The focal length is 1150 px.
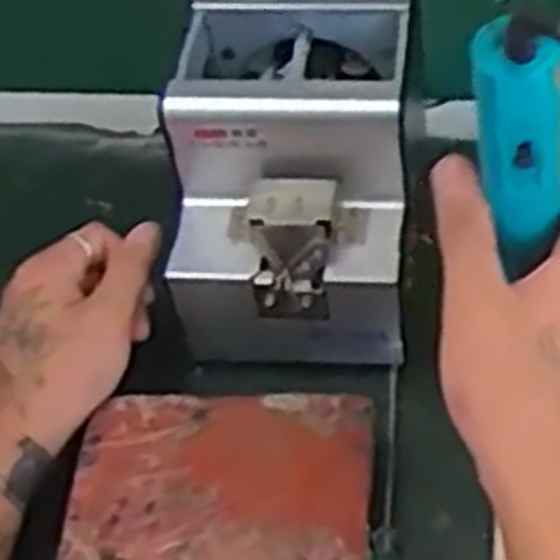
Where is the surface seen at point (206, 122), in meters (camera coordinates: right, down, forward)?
(-0.037, -0.081, 0.592)

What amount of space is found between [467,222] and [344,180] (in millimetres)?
159

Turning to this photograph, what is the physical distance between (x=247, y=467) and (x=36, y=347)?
12.8cm

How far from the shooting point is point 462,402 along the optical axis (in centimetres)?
44.1

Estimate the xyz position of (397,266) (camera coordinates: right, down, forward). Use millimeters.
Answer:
(61, -7, 595)

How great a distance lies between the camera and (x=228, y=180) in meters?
0.621

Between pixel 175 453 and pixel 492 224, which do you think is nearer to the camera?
pixel 492 224

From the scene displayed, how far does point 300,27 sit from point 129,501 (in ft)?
0.876

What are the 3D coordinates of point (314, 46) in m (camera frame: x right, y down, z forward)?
(0.019, -0.132, 0.649)

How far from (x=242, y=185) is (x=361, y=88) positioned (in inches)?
3.43

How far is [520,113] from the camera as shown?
393 mm

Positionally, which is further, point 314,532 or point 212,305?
point 212,305

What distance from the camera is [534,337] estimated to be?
431 millimetres

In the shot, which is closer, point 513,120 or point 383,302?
point 513,120

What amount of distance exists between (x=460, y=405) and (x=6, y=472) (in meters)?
0.248

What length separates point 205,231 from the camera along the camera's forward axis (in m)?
0.614

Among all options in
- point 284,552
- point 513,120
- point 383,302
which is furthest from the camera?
point 383,302

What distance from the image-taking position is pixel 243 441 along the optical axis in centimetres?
58.7

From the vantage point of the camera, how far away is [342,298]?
1.983 feet

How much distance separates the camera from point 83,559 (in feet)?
1.837

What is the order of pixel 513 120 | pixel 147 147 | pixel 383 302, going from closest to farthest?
pixel 513 120
pixel 383 302
pixel 147 147

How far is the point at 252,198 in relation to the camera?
60.2cm

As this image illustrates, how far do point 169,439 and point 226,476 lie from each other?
0.037 m
